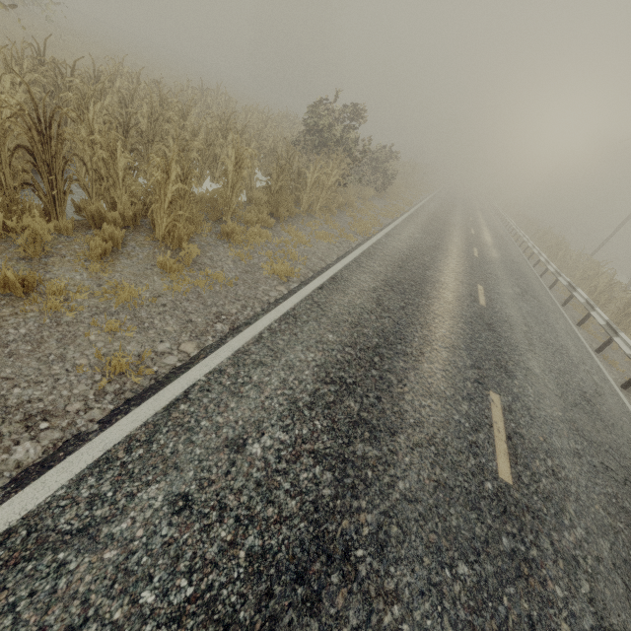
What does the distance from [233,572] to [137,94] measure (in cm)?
1296

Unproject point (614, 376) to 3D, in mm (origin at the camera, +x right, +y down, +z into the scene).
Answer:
(8417, 1706, 8875)

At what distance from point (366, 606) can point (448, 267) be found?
32.1ft

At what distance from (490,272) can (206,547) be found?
42.0 ft

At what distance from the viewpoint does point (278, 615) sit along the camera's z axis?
206cm

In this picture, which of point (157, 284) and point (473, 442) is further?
point (157, 284)

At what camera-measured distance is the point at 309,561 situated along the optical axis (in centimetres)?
237

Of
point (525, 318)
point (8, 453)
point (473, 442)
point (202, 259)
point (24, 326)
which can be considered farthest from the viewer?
point (525, 318)

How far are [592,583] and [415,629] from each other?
219 cm

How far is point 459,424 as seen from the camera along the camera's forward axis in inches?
167

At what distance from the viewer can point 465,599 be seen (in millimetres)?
2535

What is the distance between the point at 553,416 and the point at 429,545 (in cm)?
398

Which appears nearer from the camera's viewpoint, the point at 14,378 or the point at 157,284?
the point at 14,378

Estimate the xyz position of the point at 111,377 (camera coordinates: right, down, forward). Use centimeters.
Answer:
(-203, 61, 314)

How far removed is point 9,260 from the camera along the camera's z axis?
156 inches

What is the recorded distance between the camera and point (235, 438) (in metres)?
2.97

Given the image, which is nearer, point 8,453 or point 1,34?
point 8,453

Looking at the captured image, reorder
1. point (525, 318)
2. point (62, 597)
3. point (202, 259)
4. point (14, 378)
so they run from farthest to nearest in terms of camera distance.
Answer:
point (525, 318) > point (202, 259) > point (14, 378) > point (62, 597)

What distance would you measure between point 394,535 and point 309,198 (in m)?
9.10

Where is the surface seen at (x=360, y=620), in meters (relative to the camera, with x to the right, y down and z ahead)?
(0.31, 2.12, 2.19)

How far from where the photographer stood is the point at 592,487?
4250 mm

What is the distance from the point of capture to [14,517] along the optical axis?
2039 millimetres
